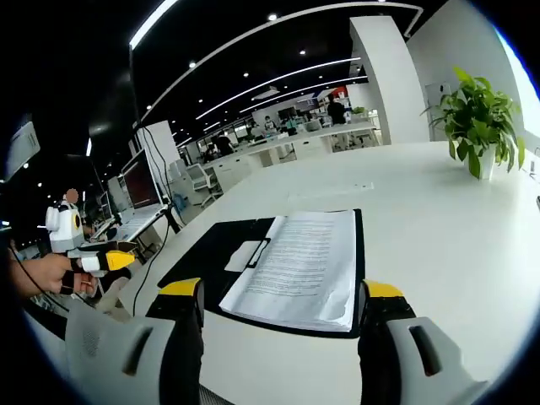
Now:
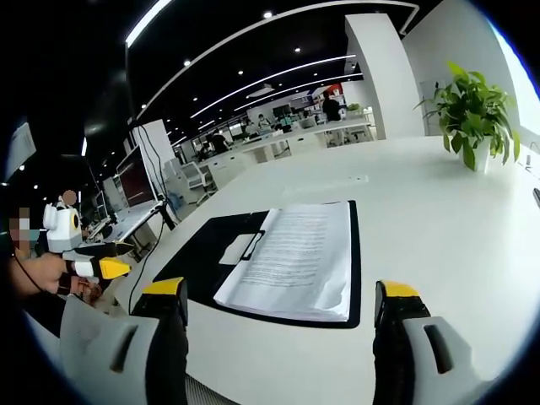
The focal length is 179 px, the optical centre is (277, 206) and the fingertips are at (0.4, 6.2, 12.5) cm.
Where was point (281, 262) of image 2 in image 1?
[286, 272]
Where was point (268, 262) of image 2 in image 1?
[273, 271]
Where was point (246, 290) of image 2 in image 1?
[252, 298]
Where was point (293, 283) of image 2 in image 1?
[298, 293]
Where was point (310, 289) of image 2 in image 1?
[314, 300]
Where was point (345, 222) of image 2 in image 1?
[350, 231]
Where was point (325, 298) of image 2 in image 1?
[329, 310]
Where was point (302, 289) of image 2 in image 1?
[307, 299]
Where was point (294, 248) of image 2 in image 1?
[300, 257]
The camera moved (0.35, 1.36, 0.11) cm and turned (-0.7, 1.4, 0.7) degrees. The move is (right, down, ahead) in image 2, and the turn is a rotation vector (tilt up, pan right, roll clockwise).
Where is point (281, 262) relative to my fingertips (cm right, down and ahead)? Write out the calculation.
Match in image 1: (286, 272)
Lens distortion: small
With the camera's turn undone = (286, 272) rotated by (0.7, -1.4, -0.7) degrees = (282, 269)
Shift in y = 269 - 262 = 7 px, too small to triangulate
Depth: about 30.2 cm
Right of the camera: about 0.7 cm
Down from the camera: about 9.9 cm
Offset = (right, down, depth) - fingertips = (0.7, 9.9, 30.2) - (0.4, 6.2, 12.5) = (0.3, 3.7, 17.7) cm
Between the fingers? no
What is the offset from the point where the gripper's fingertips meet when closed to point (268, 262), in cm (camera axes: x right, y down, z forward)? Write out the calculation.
Match in image 1: (273, 271)
Lens distortion: small
With the camera's turn undone = (273, 271) rotated by (0.7, -1.4, -0.7) degrees = (269, 269)
Shift in y = 269 - 262 = 7 px, too small to triangulate
Depth: about 31.1 cm
Right of the camera: about -1.6 cm
Down from the camera: about 10.2 cm
Offset = (right, down, depth) - fingertips = (-1.6, 10.2, 31.1) - (0.4, 6.2, 12.5) = (-2.0, 4.0, 18.6) cm
Between the fingers? no
